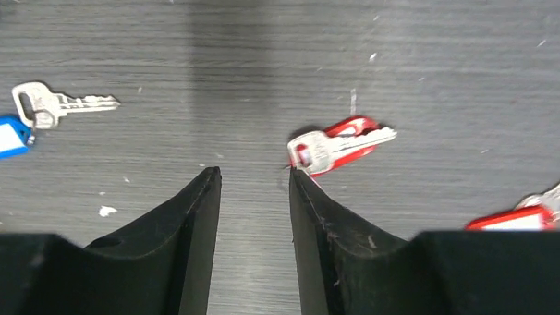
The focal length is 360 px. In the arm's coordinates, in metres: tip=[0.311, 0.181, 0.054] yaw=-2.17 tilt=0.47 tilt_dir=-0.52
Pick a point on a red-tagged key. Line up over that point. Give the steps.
Red-tagged key: at (318, 151)
Where the gripper would land: (258, 136)
Gap right in the picture ~ 0.032 m
Gap up in the picture ~ -0.007 m
Picture right, in the arm's axes = (cos(yaw), sin(yaw)) = (cos(-2.17), sin(-2.17)) = (-0.564, -0.826)
Picture up, in the arm's axes = (-sin(yaw), cos(yaw)) = (0.826, -0.564)
Move = gap right * picture right + gap up * picture up = 0.032 * (-0.564, -0.826) + (-0.007) * (0.826, -0.564) = (-0.024, -0.022) m
Goal = tip + move = (0.311, 0.181) + (-0.024, -0.022) = (0.287, 0.159) m
Distance to move = sqrt((-0.024)**2 + (-0.022)**2) = 0.033 m
Lined up to begin with (within 0.02 m)? 0.033 >= 0.02, so no
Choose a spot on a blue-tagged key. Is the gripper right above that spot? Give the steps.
Blue-tagged key: at (0, 138)
Where the gripper would land: (258, 136)
Gap right in the picture ~ -0.135 m
Gap up in the picture ~ -0.001 m
Picture right, in the arm's axes = (cos(yaw), sin(yaw)) = (cos(-2.17), sin(-2.17)) = (-0.564, -0.826)
Picture up, in the arm's axes = (-sin(yaw), cos(yaw)) = (0.826, -0.564)
Move = gap right * picture right + gap up * picture up = -0.135 * (-0.564, -0.826) + (-0.001) * (0.826, -0.564) = (0.075, 0.112) m
Goal = tip + move = (0.311, 0.181) + (0.075, 0.112) = (0.386, 0.293) m
Distance to move = sqrt(0.075**2 + 0.112**2) = 0.135 m
Lined up (within 0.02 m)? 0.135 >= 0.02, so no
